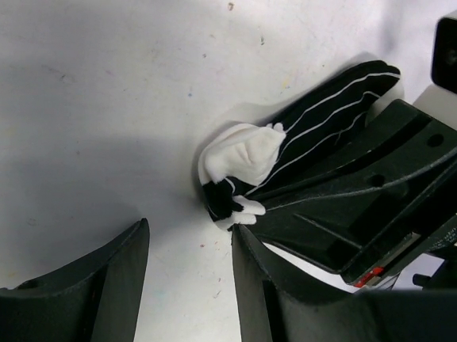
Along the gripper's pointing direction, how far is the fingertip plane from the black striped sock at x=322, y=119?
a. 8.0 cm
b. 4.3 cm
a

In this wrist-cam shot, is the black striped sock on the left or the right side of the fingers?
a. left
b. right
b

